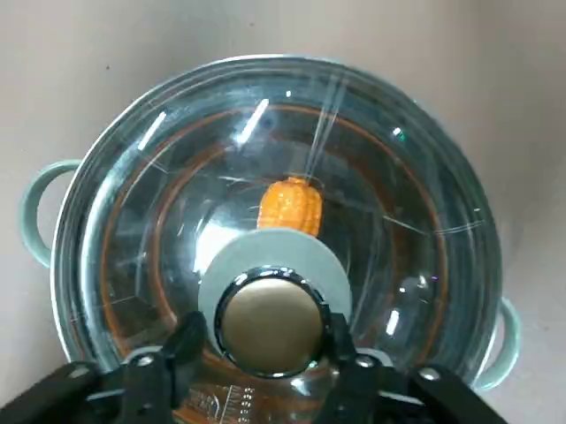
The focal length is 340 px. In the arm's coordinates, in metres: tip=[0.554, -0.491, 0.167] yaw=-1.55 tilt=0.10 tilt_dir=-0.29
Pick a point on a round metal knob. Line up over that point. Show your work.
Round metal knob: pixel (271, 320)
Going straight down, the gripper lands at: (266, 327)
Gap right in the picture ≈ 0.003 m
Gap up in the picture ≈ 0.011 m
Picture right, in the arm's axes = (cos(yaw), sin(yaw)) = (cos(-1.55), sin(-1.55)) = (0.021, -1.000)
Picture up, in the arm's axes = (-sin(yaw), cos(yaw)) = (1.000, 0.021)
Move = gap right × picture right + gap up × picture up = 0.003 × (0.021, -1.000) + 0.011 × (1.000, 0.021) = (0.011, -0.003) m
New position = tip + move = (0.554, -0.491) + (0.011, -0.003) = (0.565, -0.494) m
Distance to move = √(0.011² + (-0.003)²) = 0.011 m
Lined up before moving (within 0.02 m)? 0.011 < 0.02, so yes
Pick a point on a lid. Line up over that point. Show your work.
Lid: pixel (268, 187)
Going straight down, the gripper lands at: (266, 327)
Gap right in the picture ≈ 0.000 m
Gap up in the picture ≈ 0.067 m
Picture right, in the arm's axes = (cos(yaw), sin(yaw)) = (cos(-1.55), sin(-1.55)) = (0.021, -1.000)
Picture up, in the arm's axes = (-sin(yaw), cos(yaw)) = (1.000, 0.021)
Move = gap right × picture right + gap up × picture up = 0.000 × (0.021, -1.000) + 0.067 × (1.000, 0.021) = (0.067, 0.001) m
New position = tip + move = (0.554, -0.491) + (0.067, 0.001) = (0.621, -0.490) m
Distance to move = √(0.067² + 0.001²) = 0.067 m
Lined up before moving (within 0.02 m)? 0.067 ≥ 0.02, so no
